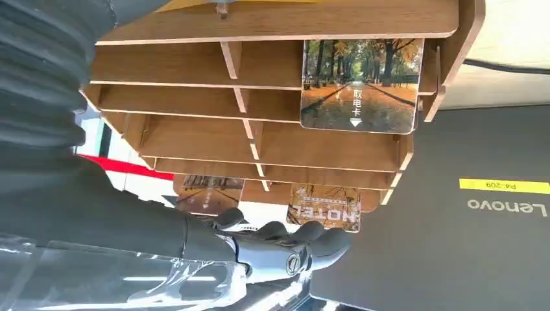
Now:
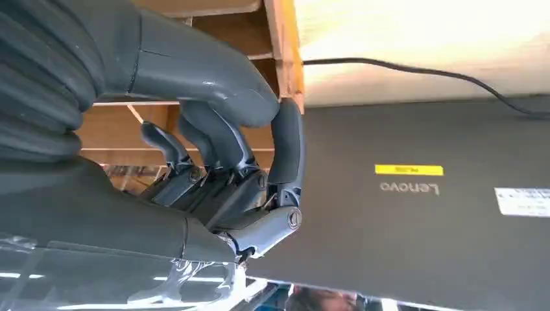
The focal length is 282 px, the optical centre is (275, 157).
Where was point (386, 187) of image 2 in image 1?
[474, 205]
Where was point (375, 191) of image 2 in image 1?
[459, 208]
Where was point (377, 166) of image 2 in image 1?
[462, 181]
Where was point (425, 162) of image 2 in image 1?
[528, 178]
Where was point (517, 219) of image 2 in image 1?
out of view
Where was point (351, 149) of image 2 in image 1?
[431, 159]
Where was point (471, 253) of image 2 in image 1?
out of view
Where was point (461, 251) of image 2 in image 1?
out of view
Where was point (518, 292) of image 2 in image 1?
out of view
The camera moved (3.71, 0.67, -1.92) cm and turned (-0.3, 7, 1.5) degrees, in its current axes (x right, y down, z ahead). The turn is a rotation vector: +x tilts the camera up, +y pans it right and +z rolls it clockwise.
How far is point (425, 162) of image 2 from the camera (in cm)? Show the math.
In image 1: (528, 178)
Lens distortion: small
Without the rotation = (528, 178) rotated by (0.3, -7, -1.5) degrees = (472, 169)
Disparity in x = 472 - 425 = 47 px
Pixels from centre = 472 - 275 = 197 px
Depth = (focal length × move right - pixels from centre × move ahead) / disparity = (282 × 3.71 - 197 × (-1.92)) / 47 = (1046.22 - (-378.24)) / 47 = 1424.46 / 47 = 30.3 cm
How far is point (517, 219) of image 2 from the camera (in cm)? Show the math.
In image 1: out of view, so can't triangulate
Depth by eye ≈ 26.4 cm
